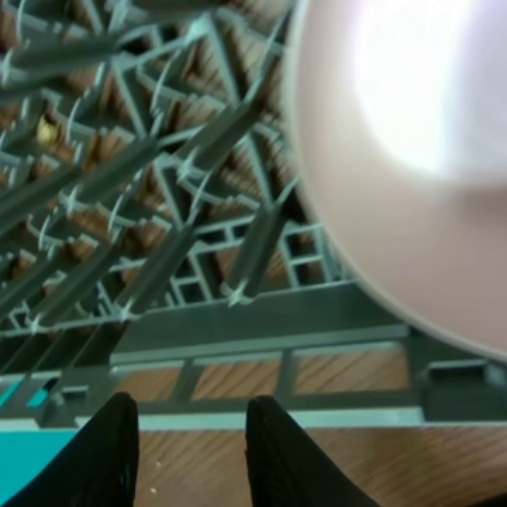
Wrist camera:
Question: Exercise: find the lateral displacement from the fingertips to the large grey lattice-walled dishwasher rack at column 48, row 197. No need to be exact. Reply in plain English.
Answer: The left-right offset of the large grey lattice-walled dishwasher rack at column 48, row 197 with respect to the end effector is 8 cm left.

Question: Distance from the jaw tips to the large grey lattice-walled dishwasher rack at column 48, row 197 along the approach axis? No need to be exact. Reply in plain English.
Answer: Depth-wise, along the approach, the large grey lattice-walled dishwasher rack at column 48, row 197 lies in front of the fingers by 19 cm.

